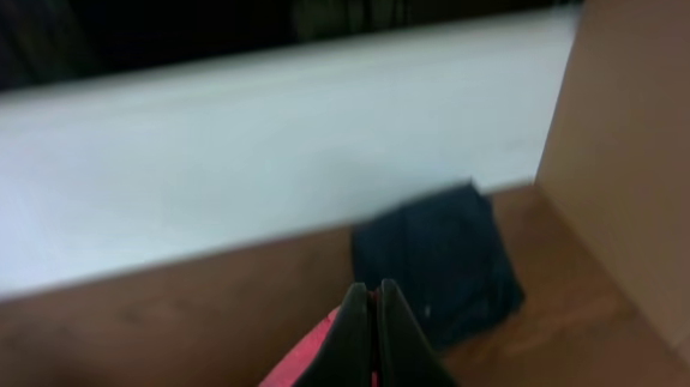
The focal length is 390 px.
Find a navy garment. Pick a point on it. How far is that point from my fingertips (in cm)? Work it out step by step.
Where the fingertips would meet: pixel (369, 312), depth: about 9.5 cm
Navy garment: pixel (429, 247), depth: about 68.3 cm
Ahead = object depth - fingertip depth = 68.3 - 9.5 = 58.8 cm
Right of the fingertips: about 10.2 cm
Down from the fingertips: about 10.2 cm
Distance = sqrt(ahead^2 + right^2 + down^2) = sqrt(58.8^2 + 10.2^2 + 10.2^2) = 60.5 cm
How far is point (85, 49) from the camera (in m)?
0.54
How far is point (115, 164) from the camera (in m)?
0.63
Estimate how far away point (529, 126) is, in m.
0.79
